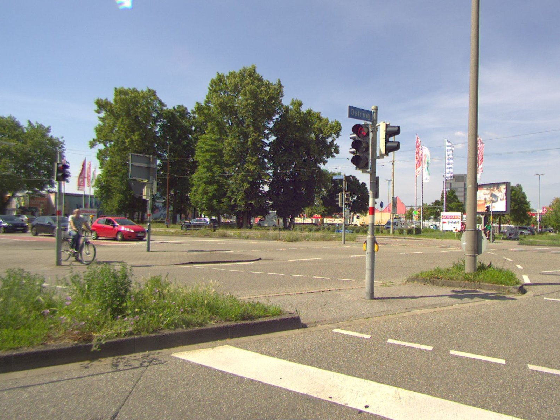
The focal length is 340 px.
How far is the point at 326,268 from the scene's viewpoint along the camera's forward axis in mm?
10124

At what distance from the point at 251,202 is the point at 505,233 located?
31.3 meters

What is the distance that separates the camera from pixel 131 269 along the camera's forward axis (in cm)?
1010

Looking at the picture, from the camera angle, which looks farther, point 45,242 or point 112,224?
point 112,224

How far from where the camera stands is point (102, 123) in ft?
190

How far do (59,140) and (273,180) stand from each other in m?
55.7

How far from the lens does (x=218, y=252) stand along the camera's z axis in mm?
14588

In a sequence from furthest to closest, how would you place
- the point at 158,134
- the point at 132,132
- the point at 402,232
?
the point at 158,134 > the point at 132,132 > the point at 402,232

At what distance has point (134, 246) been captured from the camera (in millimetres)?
17189

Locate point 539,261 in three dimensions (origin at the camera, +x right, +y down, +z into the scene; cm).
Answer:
(928, 177, 1174)

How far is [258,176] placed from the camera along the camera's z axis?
52.7 meters

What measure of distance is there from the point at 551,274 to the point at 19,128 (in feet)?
300

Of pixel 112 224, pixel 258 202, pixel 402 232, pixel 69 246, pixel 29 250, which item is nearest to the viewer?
pixel 69 246

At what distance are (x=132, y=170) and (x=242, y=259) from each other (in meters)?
7.24

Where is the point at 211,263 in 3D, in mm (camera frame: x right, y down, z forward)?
(-2248, 1704, 11641)

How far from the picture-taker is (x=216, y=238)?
75.0ft

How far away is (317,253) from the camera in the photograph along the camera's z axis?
1466 centimetres

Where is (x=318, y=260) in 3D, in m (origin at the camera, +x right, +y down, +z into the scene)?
(1.36, 1.71, 12.03)

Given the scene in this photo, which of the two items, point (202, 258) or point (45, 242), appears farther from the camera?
point (45, 242)

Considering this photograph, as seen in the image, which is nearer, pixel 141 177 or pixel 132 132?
pixel 141 177

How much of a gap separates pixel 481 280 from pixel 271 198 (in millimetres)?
43283

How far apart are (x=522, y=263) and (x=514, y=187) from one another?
4396 centimetres

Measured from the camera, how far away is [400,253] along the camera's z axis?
1428cm
